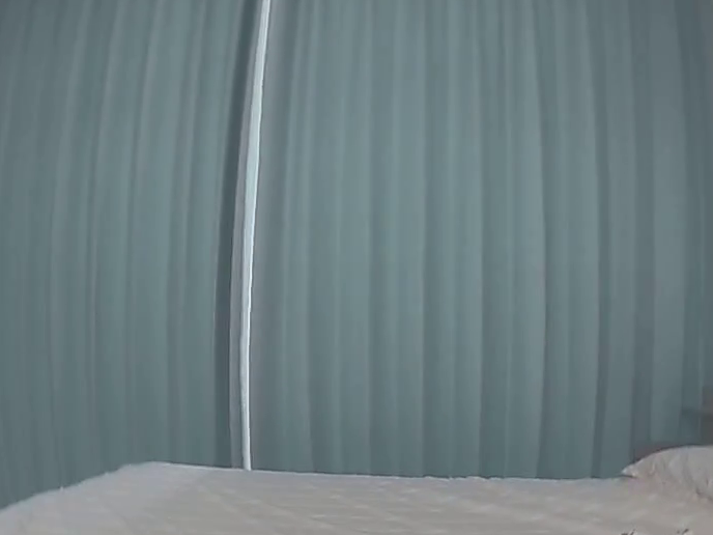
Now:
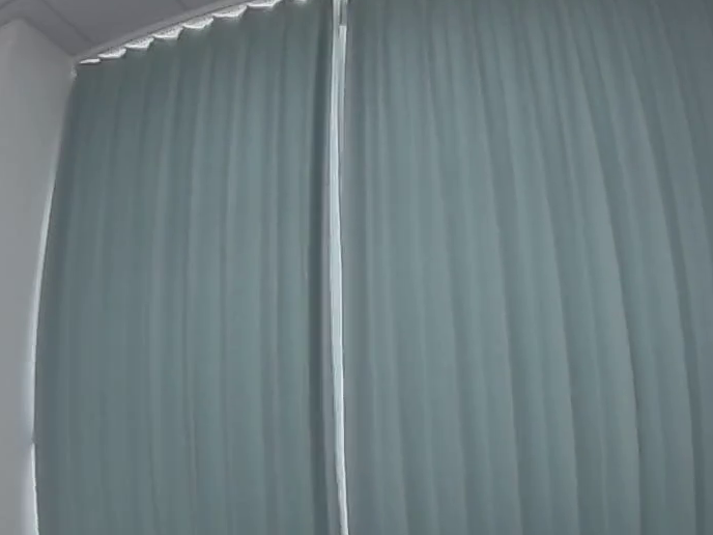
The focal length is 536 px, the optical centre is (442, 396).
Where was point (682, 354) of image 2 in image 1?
[596, 279]
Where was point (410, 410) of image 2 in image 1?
[320, 312]
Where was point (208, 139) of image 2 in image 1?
[130, 17]
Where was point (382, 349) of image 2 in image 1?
[295, 248]
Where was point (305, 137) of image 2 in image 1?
[233, 21]
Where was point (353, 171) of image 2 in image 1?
[281, 61]
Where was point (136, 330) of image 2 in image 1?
[39, 216]
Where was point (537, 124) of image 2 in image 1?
[477, 33]
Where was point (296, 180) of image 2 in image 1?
[220, 66]
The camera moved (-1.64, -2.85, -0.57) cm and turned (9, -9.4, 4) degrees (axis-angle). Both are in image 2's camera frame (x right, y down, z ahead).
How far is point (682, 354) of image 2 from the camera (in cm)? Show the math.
Match in image 1: (596, 279)
Lens distortion: too large to triangulate
Depth ~ 180.6 cm
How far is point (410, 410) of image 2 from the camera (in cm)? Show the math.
Match in image 1: (320, 312)
Lens distortion: small
Corrected for the turn = (320, 312) rotated by (-9, 9.4, -4) degrees = (408, 403)
Disparity in y = 403 - 410 = -7 px, too small to triangulate
Depth ~ 193.1 cm
